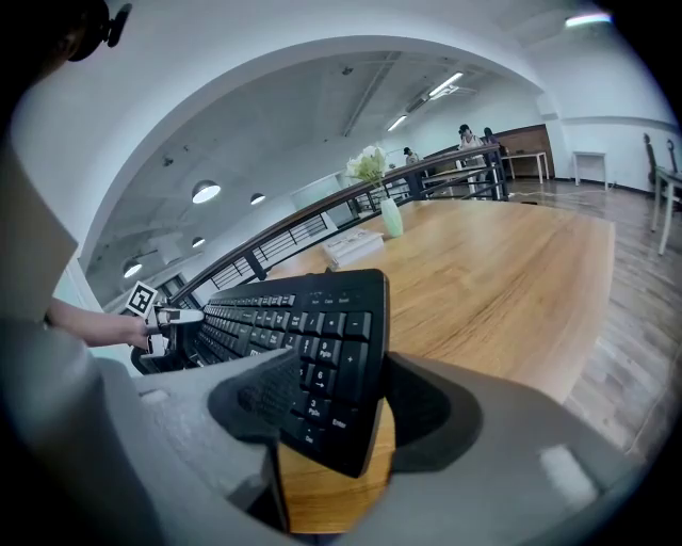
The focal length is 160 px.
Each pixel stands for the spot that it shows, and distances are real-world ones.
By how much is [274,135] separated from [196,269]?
18.471 ft

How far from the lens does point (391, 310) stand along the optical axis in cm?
25.1

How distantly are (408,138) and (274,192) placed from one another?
5.442m

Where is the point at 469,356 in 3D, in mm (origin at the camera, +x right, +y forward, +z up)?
(138, 137, -90)

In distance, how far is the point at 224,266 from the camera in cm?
97.7

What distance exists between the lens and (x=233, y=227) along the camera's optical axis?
520.7 cm

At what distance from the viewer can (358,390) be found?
0.277 feet

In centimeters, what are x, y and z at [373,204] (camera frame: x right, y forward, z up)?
(113.4, 551.8, 253.1)

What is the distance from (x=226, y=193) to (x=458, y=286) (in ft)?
20.696

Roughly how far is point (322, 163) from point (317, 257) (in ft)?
19.479

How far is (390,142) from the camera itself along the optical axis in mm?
5079

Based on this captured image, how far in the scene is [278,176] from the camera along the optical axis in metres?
4.840

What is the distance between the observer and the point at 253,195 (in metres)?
4.740

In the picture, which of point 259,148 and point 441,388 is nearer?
point 441,388

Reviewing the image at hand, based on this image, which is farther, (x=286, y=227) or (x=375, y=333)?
(x=286, y=227)

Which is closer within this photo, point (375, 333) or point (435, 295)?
point (375, 333)

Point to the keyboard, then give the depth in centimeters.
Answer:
(309, 321), 11.5 centimeters

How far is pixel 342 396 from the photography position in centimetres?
8.6
